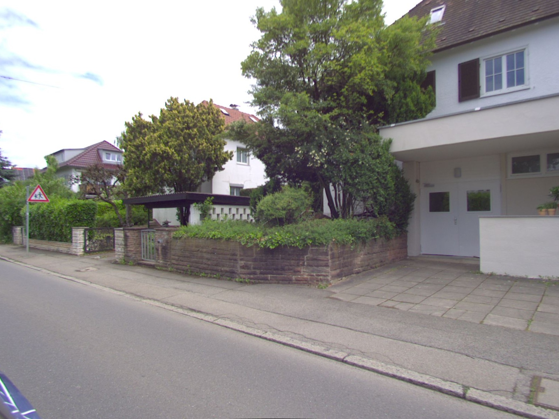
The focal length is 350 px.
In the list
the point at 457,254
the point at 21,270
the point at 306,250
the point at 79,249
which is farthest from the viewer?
the point at 79,249

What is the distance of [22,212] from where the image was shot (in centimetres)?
2195

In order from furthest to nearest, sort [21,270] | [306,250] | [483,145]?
[21,270]
[483,145]
[306,250]

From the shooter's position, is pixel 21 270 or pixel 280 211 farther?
pixel 21 270

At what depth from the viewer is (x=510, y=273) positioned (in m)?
7.50

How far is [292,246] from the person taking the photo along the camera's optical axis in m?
7.50

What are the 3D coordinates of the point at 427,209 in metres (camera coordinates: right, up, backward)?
(4.54, 0.01, -10.73)

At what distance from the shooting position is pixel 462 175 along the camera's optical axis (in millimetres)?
10096

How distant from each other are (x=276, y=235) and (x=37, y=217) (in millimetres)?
14693

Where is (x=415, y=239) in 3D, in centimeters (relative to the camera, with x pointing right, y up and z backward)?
(408, -89, -1049)

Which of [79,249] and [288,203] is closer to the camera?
[288,203]

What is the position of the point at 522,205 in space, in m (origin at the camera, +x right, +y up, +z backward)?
(6.31, 0.09, -9.12)

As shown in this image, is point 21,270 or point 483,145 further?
point 21,270

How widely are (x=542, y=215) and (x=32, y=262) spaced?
16529mm

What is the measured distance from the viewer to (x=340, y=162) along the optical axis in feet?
29.5

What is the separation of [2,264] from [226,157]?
1104 centimetres

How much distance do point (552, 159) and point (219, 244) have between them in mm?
10258

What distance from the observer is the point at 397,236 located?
9.70m

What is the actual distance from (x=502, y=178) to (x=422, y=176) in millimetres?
2130

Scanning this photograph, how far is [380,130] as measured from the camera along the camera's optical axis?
1075 cm

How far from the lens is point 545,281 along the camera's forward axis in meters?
6.70

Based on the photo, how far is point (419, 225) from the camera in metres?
10.7

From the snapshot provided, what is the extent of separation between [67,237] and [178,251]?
8975 millimetres
